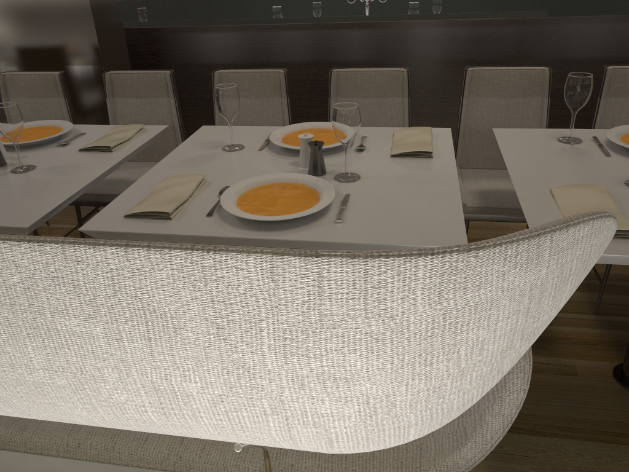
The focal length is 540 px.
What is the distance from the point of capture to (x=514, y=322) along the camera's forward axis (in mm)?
692

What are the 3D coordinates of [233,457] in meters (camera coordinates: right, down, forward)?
(-0.17, 0.52, 1.17)

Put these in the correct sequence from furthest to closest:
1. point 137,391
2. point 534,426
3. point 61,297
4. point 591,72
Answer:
1. point 591,72
2. point 534,426
3. point 137,391
4. point 61,297

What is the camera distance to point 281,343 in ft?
2.19

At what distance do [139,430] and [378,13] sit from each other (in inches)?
203

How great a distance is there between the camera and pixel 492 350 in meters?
0.70

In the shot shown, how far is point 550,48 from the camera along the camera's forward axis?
3.23 metres

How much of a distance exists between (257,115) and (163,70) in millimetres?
515

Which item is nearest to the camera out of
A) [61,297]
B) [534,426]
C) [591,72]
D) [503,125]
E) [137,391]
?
[61,297]

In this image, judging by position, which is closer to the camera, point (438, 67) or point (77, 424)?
point (77, 424)

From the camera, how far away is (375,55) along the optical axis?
3426mm

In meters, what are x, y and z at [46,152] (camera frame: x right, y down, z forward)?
(-1.01, -0.23, 2.05)

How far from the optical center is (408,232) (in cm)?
136

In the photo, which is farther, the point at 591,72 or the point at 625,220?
the point at 591,72

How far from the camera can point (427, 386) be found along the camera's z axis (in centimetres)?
70

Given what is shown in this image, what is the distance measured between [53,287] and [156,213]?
2.63 ft

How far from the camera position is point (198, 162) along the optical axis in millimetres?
1879

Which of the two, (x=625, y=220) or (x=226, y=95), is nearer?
(x=625, y=220)

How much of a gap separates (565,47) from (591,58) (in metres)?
0.17

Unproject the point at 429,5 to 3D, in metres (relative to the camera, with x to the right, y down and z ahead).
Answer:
(1.11, -2.01, 5.25)

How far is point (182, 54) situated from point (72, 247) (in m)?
3.23

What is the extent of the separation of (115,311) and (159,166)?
4.03ft

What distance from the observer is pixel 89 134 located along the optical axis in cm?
224
